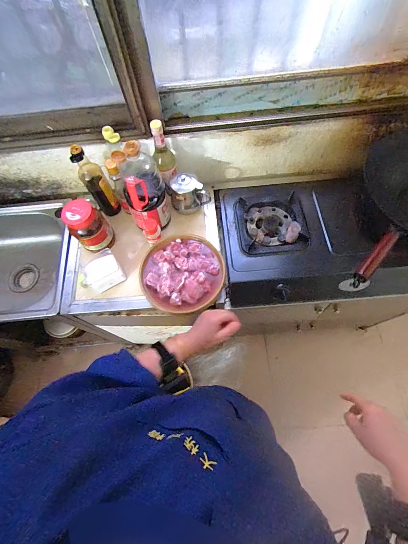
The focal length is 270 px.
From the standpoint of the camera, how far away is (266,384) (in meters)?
1.43

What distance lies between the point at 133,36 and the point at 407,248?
2.893ft

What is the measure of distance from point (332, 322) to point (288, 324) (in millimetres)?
272

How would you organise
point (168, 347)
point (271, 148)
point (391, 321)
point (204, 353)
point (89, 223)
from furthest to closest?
point (391, 321)
point (204, 353)
point (271, 148)
point (89, 223)
point (168, 347)

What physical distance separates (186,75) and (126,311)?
702 millimetres

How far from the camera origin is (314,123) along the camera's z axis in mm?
758

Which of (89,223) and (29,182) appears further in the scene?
(29,182)

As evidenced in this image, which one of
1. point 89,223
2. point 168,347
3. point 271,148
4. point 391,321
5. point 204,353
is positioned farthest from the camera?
point 391,321

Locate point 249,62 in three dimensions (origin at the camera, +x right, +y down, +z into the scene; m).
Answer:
(0.147, -0.667, 0.837)

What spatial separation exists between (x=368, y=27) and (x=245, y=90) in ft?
1.00

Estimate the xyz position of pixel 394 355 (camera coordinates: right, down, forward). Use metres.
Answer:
(1.132, 0.495, 1.586)

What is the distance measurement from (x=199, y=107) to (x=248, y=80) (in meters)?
0.14

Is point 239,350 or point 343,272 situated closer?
point 343,272

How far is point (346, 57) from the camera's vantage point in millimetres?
670

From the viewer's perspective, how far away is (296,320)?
4.308 feet

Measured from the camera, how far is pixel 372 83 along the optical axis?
71.7 cm

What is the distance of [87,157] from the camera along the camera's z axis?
73.4 cm

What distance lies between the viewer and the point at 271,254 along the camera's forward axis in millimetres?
780

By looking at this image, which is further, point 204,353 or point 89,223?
point 204,353

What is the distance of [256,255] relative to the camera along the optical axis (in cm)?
77.6

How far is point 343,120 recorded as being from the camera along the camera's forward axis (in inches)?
30.13

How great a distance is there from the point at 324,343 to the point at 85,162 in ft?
4.63

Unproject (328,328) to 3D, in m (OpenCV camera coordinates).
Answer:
(0.664, 0.303, 1.423)
